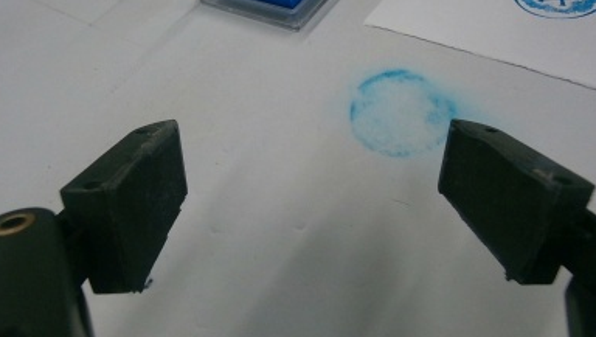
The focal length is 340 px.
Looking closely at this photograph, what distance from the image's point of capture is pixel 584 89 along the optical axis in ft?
0.451

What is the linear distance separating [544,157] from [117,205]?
0.093 meters

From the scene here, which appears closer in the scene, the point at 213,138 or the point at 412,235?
the point at 412,235

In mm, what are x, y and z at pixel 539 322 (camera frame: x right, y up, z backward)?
(73, -47, -102)

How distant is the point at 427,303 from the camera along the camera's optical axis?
111 mm

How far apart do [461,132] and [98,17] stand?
277mm

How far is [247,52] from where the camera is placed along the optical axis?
19.4cm

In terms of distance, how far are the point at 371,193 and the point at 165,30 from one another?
0.181 metres

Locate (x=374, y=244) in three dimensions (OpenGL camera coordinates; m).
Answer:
(0.028, -0.028, -0.124)

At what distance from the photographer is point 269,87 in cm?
17.6

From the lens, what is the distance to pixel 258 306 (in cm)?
12.2

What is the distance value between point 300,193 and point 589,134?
0.113 meters

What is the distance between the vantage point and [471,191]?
0.088 meters

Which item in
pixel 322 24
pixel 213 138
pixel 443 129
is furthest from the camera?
pixel 322 24

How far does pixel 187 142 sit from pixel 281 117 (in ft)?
0.162

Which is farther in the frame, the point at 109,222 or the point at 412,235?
the point at 412,235

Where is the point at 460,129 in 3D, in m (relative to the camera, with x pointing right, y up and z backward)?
(0.044, 0.011, -0.091)

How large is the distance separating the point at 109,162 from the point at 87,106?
0.154 metres

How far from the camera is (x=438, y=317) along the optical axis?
10.9cm

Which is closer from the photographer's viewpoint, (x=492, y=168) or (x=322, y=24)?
(x=492, y=168)

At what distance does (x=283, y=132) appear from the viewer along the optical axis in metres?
0.159

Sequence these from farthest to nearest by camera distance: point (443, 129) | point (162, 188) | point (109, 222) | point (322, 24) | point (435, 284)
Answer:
point (322, 24)
point (443, 129)
point (435, 284)
point (162, 188)
point (109, 222)

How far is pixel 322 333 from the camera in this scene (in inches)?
4.46
